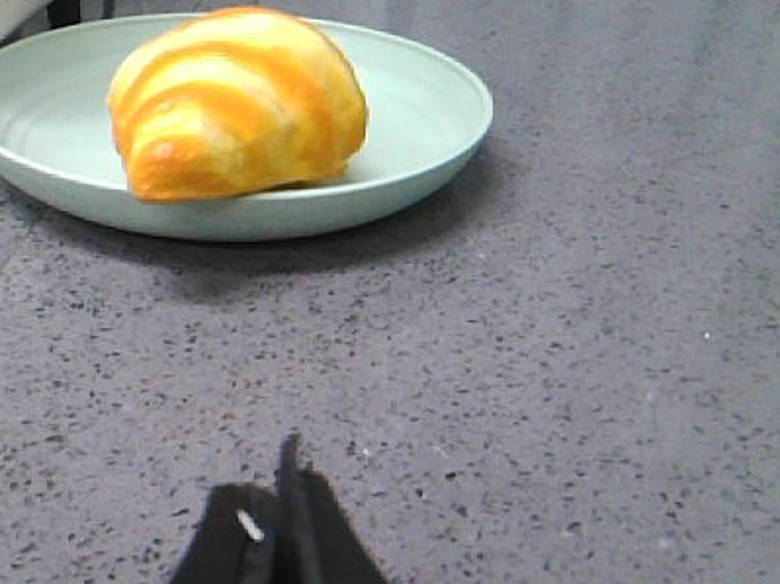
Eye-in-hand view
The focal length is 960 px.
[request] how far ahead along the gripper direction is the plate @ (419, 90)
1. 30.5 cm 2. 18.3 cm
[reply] 1. 30.5 cm
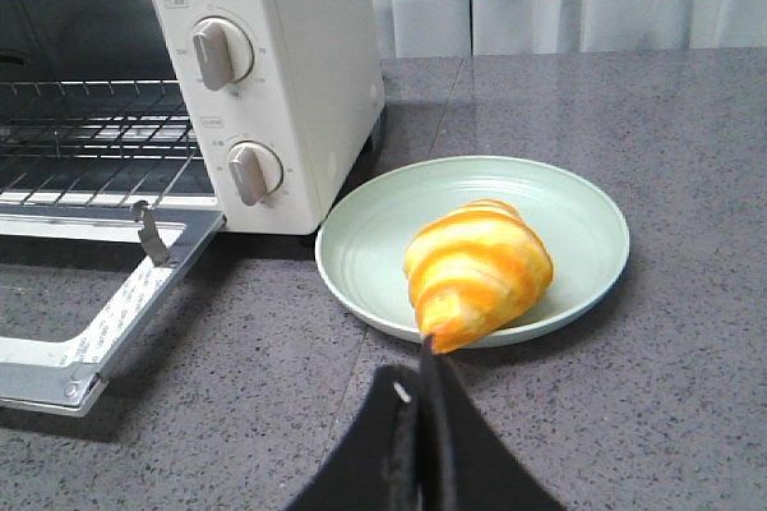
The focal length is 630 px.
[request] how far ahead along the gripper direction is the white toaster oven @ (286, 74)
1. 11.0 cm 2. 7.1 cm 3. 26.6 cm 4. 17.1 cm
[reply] 3. 26.6 cm
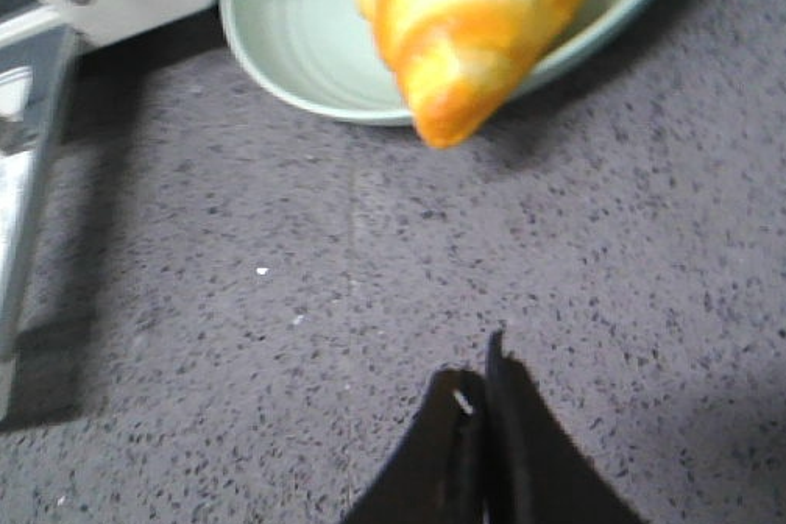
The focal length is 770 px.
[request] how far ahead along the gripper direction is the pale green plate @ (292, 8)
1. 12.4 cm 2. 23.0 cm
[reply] 2. 23.0 cm
